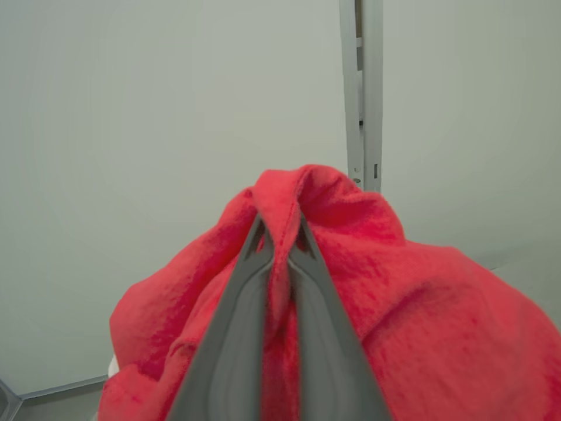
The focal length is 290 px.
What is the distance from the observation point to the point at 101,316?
2.126 feet

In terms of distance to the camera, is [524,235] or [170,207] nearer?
[170,207]

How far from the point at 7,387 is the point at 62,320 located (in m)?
0.291

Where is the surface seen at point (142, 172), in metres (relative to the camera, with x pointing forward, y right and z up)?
(0.535, -0.265, 0.074)

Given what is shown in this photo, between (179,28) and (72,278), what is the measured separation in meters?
0.550

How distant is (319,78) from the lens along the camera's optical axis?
0.529 meters

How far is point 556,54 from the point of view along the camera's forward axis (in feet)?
1.950

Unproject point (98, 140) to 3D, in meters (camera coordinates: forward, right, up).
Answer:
(0.490, -0.326, 0.126)

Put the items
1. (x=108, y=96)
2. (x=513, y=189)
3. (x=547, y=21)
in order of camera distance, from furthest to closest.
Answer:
(x=513, y=189) → (x=547, y=21) → (x=108, y=96)

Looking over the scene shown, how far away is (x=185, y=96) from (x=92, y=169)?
223mm

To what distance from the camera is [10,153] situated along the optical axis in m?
0.468

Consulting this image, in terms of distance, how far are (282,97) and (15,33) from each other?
17.26 inches

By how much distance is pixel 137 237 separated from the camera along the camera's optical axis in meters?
0.589

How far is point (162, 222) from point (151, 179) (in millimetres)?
95

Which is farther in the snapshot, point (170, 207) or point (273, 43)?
point (170, 207)

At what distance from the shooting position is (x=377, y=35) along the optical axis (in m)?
0.521

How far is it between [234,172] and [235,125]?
0.094 meters

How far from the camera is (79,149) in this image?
491 millimetres

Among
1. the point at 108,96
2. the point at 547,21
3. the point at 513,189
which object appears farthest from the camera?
the point at 513,189

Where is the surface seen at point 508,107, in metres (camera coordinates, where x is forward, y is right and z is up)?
(0.629, 0.510, 0.230)

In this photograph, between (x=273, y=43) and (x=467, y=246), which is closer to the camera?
(x=273, y=43)

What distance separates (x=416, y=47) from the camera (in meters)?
0.541

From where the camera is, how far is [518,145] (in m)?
0.675
